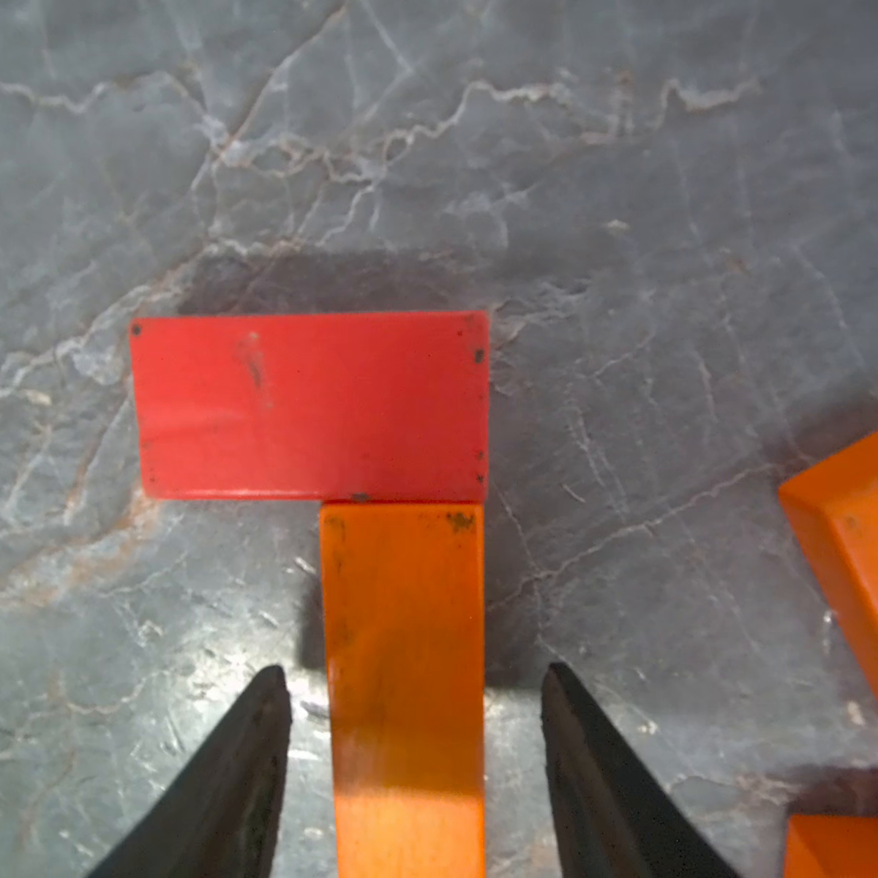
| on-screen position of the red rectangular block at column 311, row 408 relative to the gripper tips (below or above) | Above |
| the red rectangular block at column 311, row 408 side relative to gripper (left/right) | Left |
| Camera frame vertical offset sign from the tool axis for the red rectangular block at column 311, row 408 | Up |
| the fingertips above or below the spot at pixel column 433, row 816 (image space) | Above |
